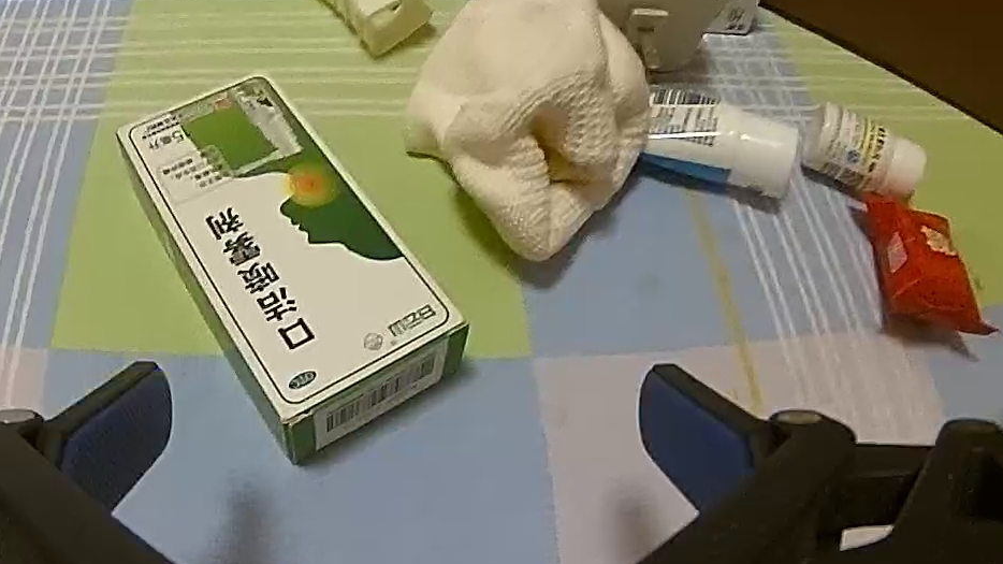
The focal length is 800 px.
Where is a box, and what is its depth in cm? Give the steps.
Position in the image: (330, 317)
Edges: (203, 301), (369, 203)
Span in the image = √((369 - 203)² + (301 - 203)²) = 193 px
True span ≈ 5.4 cm
Distance from the camera = focal length × true span / span in the image = 800 × 5.4 / 193 = 22.4 cm
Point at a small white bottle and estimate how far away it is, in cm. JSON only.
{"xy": [848, 147], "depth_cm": 27.0}
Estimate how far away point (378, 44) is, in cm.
31.1
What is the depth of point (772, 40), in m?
0.34
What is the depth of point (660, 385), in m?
0.13
